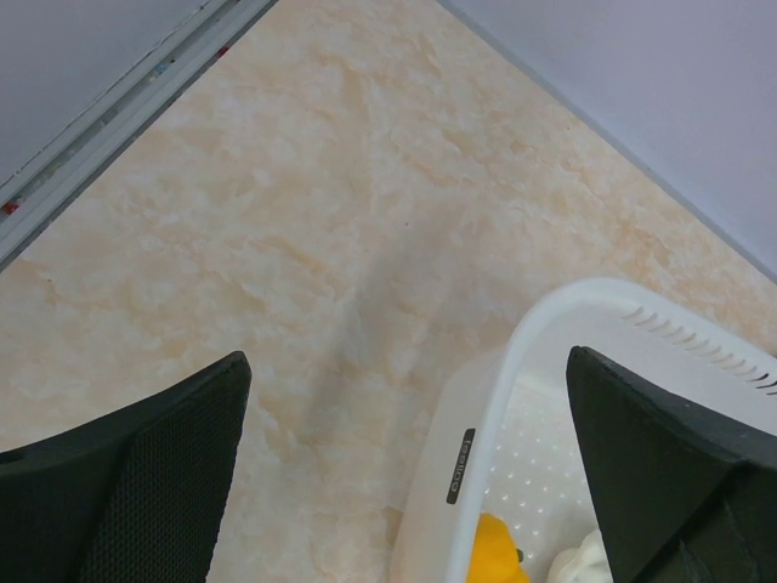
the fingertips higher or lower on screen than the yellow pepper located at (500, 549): Higher.
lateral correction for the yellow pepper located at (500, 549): Right.
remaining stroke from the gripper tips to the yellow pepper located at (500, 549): 0.9 cm.
